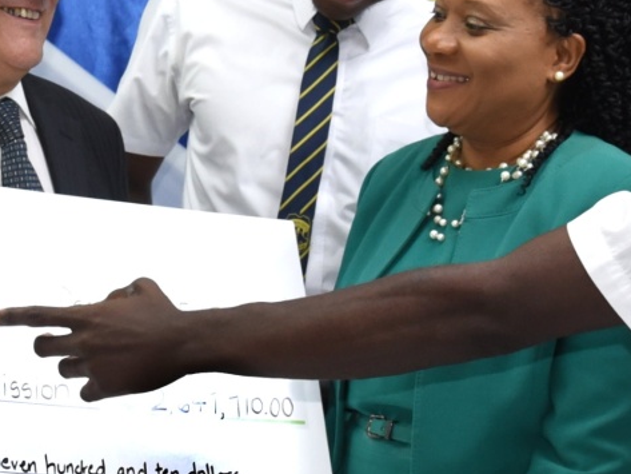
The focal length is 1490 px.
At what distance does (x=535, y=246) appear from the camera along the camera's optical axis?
196 centimetres

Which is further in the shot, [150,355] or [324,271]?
[324,271]

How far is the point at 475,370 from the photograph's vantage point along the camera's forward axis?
2213mm

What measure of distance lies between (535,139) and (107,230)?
67cm

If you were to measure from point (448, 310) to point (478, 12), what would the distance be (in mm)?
581

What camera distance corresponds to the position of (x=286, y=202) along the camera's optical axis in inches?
125

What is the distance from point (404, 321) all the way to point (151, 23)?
1642mm

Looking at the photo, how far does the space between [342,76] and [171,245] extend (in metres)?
1.08

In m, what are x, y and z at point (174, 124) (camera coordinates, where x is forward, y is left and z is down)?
(3.47, 0.33, -0.26)

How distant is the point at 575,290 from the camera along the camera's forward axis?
1.92m

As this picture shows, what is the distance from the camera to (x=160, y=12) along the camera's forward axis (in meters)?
3.42

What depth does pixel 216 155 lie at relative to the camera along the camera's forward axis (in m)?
3.26

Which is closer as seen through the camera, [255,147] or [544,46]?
[544,46]

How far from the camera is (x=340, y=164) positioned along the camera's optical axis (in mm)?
3208

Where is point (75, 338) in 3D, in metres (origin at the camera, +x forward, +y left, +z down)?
(2.02, 0.33, 0.14)

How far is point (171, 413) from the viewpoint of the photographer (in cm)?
218

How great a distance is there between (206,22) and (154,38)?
15 cm

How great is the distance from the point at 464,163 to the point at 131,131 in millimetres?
1259

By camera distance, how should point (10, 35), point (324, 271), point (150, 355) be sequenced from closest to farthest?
point (150, 355)
point (10, 35)
point (324, 271)

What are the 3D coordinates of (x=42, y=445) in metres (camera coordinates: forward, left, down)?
(2.07, 0.38, 0.29)

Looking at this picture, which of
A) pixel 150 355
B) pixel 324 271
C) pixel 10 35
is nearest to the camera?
pixel 150 355

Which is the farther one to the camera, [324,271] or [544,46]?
[324,271]

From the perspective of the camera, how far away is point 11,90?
2.51 meters
